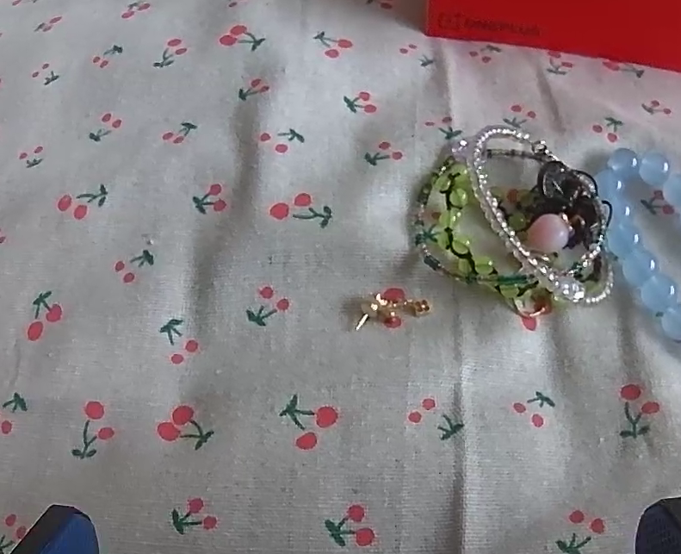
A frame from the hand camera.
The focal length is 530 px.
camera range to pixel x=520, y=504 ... 149 mm
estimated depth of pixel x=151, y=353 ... 184 mm
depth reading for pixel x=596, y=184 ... 196 mm
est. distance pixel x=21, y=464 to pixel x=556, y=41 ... 251 mm
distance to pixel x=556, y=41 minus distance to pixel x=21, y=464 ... 72 mm
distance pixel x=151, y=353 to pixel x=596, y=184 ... 151 mm
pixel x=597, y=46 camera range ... 236 mm
